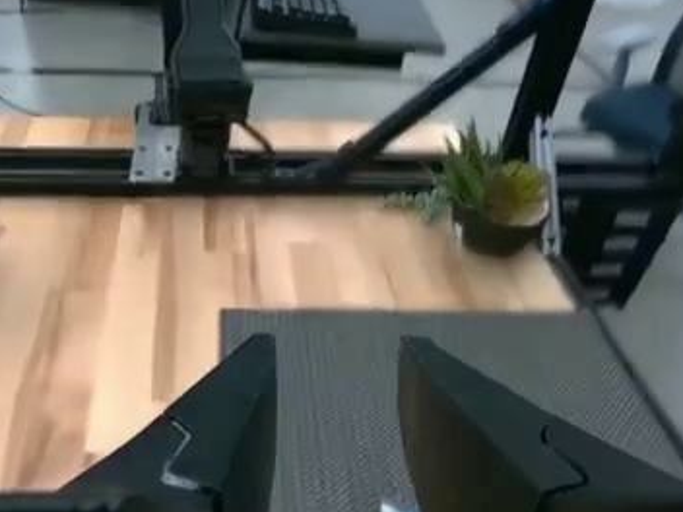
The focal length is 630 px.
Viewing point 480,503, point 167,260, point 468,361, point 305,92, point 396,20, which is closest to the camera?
point 480,503

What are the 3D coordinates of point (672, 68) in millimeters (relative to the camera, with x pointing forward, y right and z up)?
(2158, 1079, 615)

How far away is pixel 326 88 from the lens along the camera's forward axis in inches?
104.87

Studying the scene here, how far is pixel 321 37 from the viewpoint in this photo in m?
0.95

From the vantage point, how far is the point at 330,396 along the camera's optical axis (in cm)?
51.2

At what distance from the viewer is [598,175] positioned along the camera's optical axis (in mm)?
806

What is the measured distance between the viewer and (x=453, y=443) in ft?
0.27

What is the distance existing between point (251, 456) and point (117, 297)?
52.6 cm

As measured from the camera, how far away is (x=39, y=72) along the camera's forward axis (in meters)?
2.67

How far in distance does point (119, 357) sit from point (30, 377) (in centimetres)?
7.1

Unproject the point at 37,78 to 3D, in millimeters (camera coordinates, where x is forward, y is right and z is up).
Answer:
(2617, -1326, 777)

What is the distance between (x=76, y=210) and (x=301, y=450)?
367 mm

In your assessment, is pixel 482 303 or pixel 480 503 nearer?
pixel 480 503

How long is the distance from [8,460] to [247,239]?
310 mm

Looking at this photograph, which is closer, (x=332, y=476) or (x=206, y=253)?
(x=332, y=476)

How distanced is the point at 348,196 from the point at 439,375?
649mm

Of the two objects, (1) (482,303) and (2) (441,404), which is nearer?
(2) (441,404)

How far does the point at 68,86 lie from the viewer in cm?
259.1

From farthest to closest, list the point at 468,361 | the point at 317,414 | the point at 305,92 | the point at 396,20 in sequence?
the point at 305,92 → the point at 396,20 → the point at 468,361 → the point at 317,414

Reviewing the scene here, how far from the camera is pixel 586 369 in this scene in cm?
57.4

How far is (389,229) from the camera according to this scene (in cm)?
69.6

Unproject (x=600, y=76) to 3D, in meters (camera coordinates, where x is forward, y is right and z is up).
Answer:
(3.265, 1.287, 0.900)
